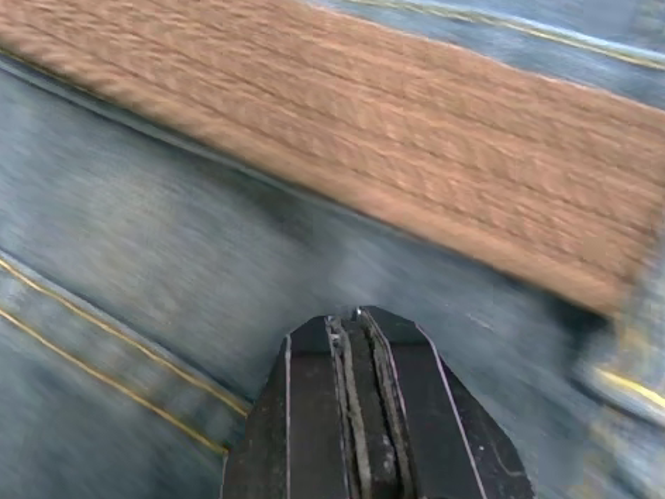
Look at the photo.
- Let me know the depth of the spot at pixel x=431, y=69. (in metres) No need to be exact. Digits only.
= 0.11
- How much distance separates the camera from the spot at pixel x=579, y=10, in metres? No need to be exact. Digits only.
= 0.13
- What is the distance between the spot at pixel x=266, y=137 and the spot at pixel x=434, y=307, measured point to point, in metres? No need to be exact. Digits only.
= 0.04
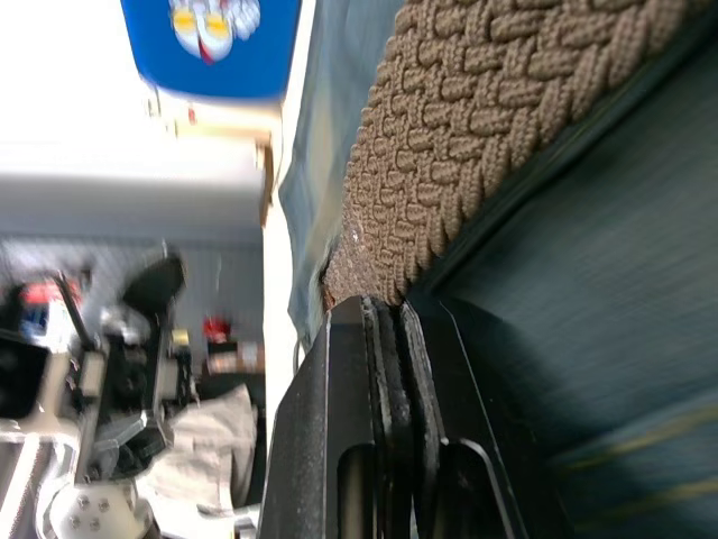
- Let me know the depth of the spot at pixel x=356, y=216. (in metres) No need to be exact. Digits only.
= 0.11
- How much distance separates the camera from the spot at pixel x=528, y=192, in metres? No need to be exact. Digits only.
= 0.07
- What is the distance between the spot at pixel x=679, y=276 and the spot at pixel x=44, y=521, measured point to point, in metres? No need to be exact. Digits only.
= 0.35
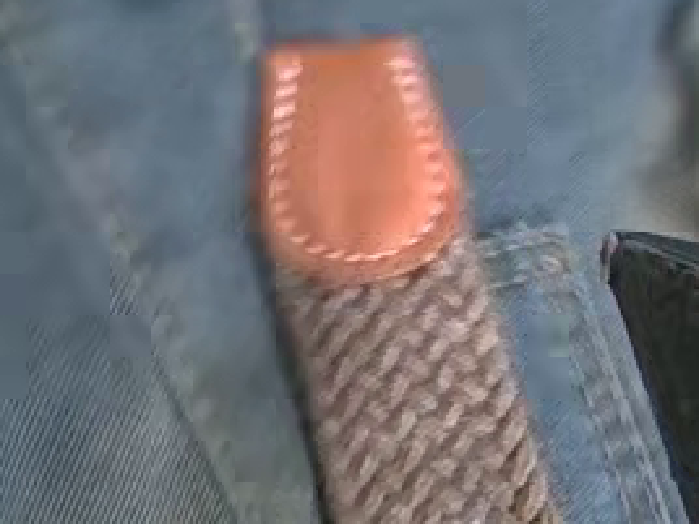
- Let me know the depth of the spot at pixel x=288, y=431. (in metres) No need to be exact. Digits only.
= 0.17
- How much distance separates the camera from the spot at pixel x=136, y=483, in metres? No need to be exact. Digits only.
= 0.16
- What is the distance between the spot at pixel x=168, y=434 and the spot at pixel x=136, y=483, measured point to point, in metres? No need to be exact. Digits only.
= 0.01
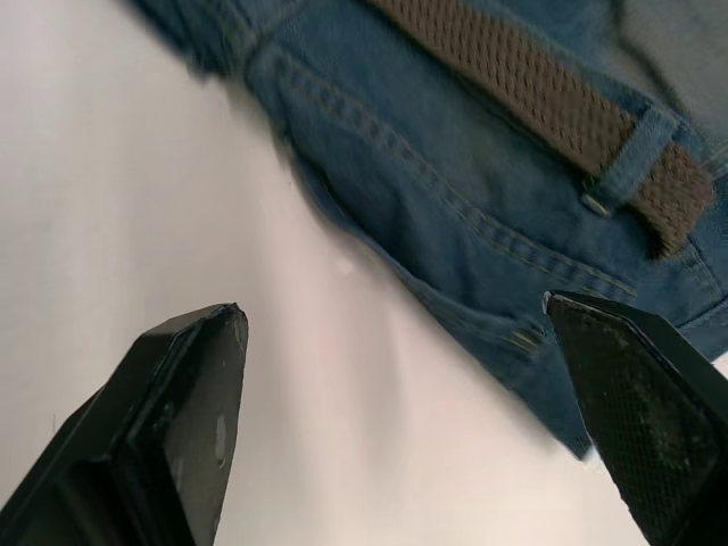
- Let me know the depth of the spot at pixel x=430, y=190. (in metres) No need to be exact. Digits only.
= 0.18
- How much distance separates the camera from the spot at pixel x=577, y=276, in metres? No need to be exact. Digits only.
= 0.18
- What is the distance between the spot at pixel x=659, y=294 and the spot at pixel x=519, y=234, measured point to point, in metres? No need to be exact. Digits only.
= 0.06
